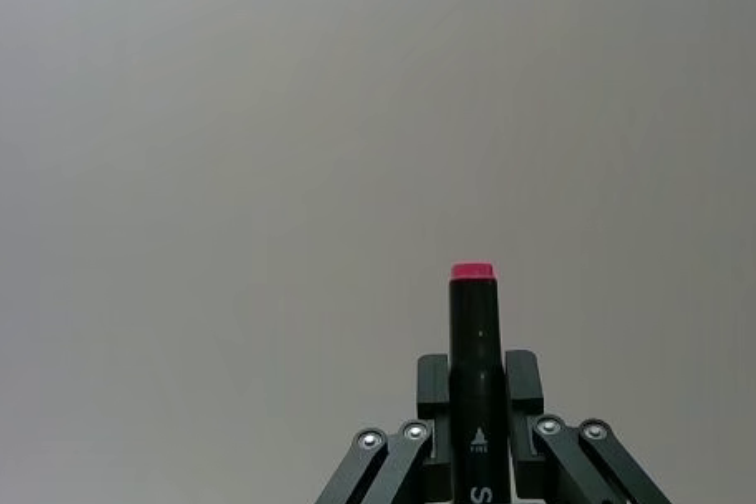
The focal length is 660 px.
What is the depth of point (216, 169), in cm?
41.8
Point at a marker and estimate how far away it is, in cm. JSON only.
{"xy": [476, 368], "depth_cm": 15.1}
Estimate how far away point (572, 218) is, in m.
0.347
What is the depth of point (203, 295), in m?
0.426
